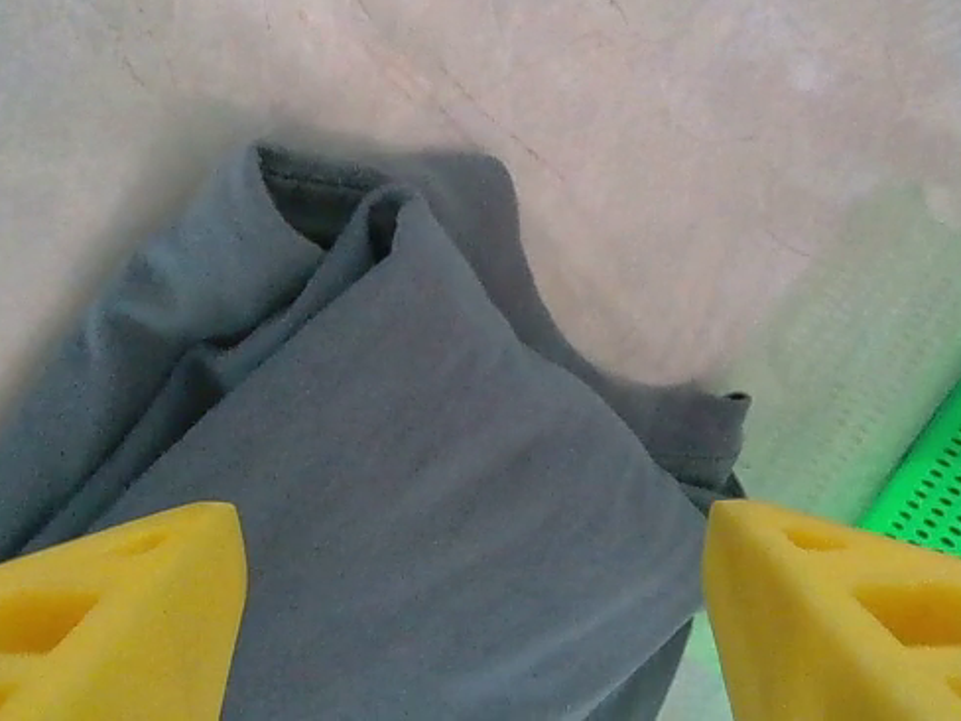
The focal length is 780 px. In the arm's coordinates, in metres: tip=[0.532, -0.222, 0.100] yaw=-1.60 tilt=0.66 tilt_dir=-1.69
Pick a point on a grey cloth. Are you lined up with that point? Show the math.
Grey cloth: at (331, 355)
Spot straight below the gripper: (265, 330)
Offset right in the image ~ 0.010 m
Offset up in the image ~ -0.007 m
Image right, in the arm's axes = (cos(yaw), sin(yaw)) = (cos(-1.60), sin(-1.60)) = (-0.029, -1.000)
Image up, in the arm's axes = (-sin(yaw), cos(yaw)) = (1.000, -0.029)
Move = offset right * image right + offset up * image up = 0.010 * (-0.029, -1.000) + (-0.007) * (1.000, -0.029) = (-0.007, -0.010) m
Target = tip + move = (0.532, -0.222) + (-0.007, -0.010) = (0.525, -0.232) m
Distance to move = sqrt((-0.007)**2 + (-0.010)**2) = 0.012 m
Lined up (within 0.02 m)? 0.012 < 0.02, so yes
